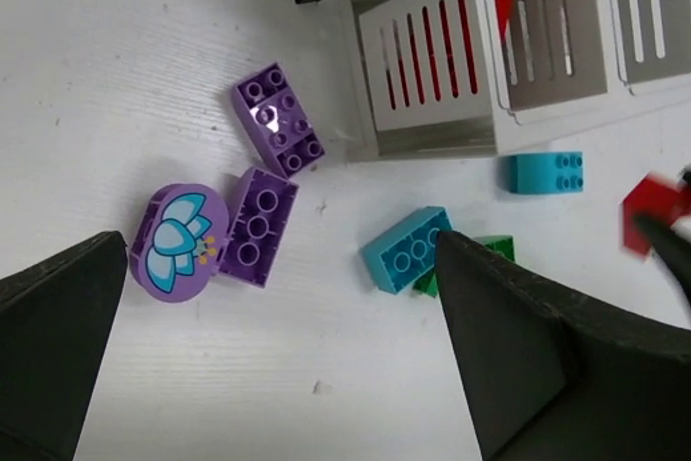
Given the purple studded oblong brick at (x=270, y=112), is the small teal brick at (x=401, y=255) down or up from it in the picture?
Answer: Down.
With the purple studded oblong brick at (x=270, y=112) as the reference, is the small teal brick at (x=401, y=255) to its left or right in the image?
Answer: Right.
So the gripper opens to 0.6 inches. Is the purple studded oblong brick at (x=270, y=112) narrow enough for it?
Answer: No.
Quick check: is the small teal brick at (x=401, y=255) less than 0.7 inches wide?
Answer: No.
